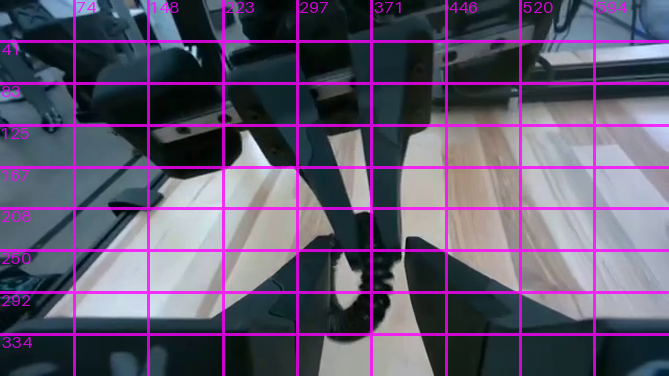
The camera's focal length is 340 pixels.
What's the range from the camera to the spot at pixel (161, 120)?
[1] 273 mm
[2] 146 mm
[2]
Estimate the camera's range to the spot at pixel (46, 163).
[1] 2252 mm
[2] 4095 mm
[1]
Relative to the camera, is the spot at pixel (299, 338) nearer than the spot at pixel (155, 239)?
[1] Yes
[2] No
[1]
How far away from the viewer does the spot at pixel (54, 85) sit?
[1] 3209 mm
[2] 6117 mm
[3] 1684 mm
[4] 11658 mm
[1]
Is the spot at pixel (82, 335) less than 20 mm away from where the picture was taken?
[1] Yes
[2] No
[2]
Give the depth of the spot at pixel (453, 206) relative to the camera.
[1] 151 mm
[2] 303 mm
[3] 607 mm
[2]
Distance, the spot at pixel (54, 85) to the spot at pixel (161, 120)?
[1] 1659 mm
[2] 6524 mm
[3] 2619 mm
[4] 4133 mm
[4]
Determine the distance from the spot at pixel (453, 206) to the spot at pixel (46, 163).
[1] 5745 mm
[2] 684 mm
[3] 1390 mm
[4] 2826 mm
[4]
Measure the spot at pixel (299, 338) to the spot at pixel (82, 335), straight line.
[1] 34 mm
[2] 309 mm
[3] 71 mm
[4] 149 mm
[1]
